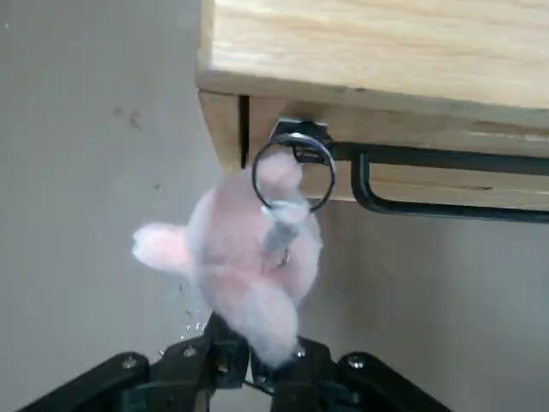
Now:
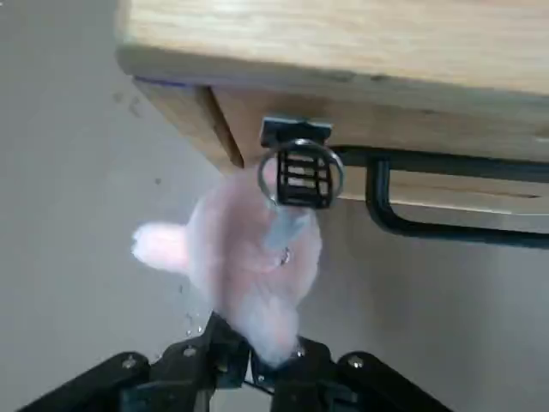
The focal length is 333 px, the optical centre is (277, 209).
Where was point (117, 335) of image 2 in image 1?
[118, 333]
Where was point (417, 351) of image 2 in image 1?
[400, 337]
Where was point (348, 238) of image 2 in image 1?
[334, 235]
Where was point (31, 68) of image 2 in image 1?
[34, 82]
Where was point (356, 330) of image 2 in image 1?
[344, 319]
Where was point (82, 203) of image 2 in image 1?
[84, 208]
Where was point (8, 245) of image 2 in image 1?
[10, 250]
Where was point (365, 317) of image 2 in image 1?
[352, 307]
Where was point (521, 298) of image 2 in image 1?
[489, 285]
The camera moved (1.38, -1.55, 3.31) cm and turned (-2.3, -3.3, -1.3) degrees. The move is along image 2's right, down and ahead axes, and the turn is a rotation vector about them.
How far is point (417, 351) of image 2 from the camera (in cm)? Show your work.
In image 1: (400, 337)
Lens distortion: small
With the camera's turn undone = (400, 337) rotated by (2.3, 3.3, 1.3) degrees = (417, 328)
Disparity in y = 328 - 351 = -23 px
Pixels from centre = 328 - 209 = 119 px
Depth = (focal length * move down - pixels from centre * move ahead) / disparity = (333 * (-1.55) - 119 * 3.31) / (-23) = (-516.15 - 393.89) / (-23) = -910.04 / (-23) = 39.6 cm
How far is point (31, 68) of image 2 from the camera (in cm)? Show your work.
In image 1: (34, 82)
Lens distortion: small
With the camera's turn undone = (34, 82) rotated by (2.3, 3.3, 1.3) degrees = (62, 67)
Disparity in x = 62 - 31 = 31 px
Pixels from centre = 62 - 277 = -215 px
Depth = (focal length * move right - pixels from centre * move ahead) / disparity = (333 * 1.38 - (-215) * 3.31) / 31 = (459.54 - (-711.65)) / 31 = 1171.19 / 31 = 37.8 cm
